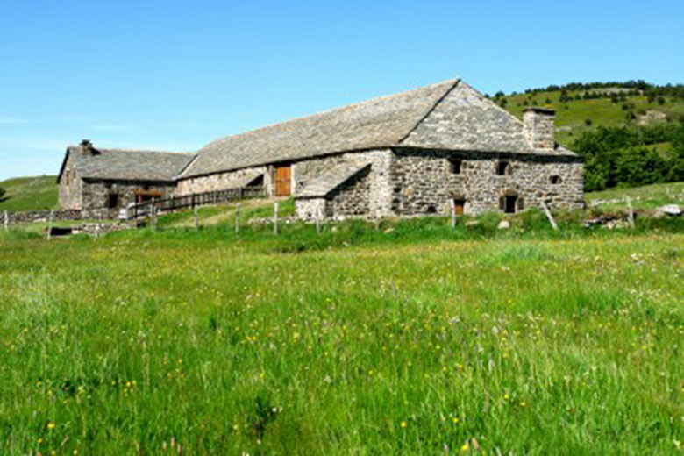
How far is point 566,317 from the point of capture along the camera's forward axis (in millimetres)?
5180

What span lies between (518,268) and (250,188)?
105ft

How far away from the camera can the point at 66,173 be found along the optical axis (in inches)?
2249

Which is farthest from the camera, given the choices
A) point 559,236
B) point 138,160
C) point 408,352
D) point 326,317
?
point 138,160

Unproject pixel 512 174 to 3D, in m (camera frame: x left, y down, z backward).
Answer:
(-10.29, -3.20, -32.31)

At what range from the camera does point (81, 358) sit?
407 centimetres

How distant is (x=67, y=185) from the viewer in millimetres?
56344

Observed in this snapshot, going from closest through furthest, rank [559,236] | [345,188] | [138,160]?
[559,236] → [345,188] → [138,160]

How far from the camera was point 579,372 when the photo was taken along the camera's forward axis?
3.31m

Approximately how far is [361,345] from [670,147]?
7987 cm

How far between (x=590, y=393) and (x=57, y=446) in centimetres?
296

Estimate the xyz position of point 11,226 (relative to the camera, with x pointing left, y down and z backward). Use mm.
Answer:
(25360, -101, -41125)

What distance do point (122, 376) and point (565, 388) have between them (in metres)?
3.02

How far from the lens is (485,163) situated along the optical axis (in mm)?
31656

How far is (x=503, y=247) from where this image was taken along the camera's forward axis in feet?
39.3

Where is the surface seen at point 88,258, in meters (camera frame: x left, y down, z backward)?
(7.62, 0.91, -16.08)

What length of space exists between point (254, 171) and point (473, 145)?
17.1 metres

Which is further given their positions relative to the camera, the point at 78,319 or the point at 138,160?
the point at 138,160

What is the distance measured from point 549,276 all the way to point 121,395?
6328 mm

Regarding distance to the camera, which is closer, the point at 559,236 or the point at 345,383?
the point at 345,383

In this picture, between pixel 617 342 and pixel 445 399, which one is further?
pixel 617 342

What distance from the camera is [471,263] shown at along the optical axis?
9.98m

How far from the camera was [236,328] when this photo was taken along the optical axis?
203 inches
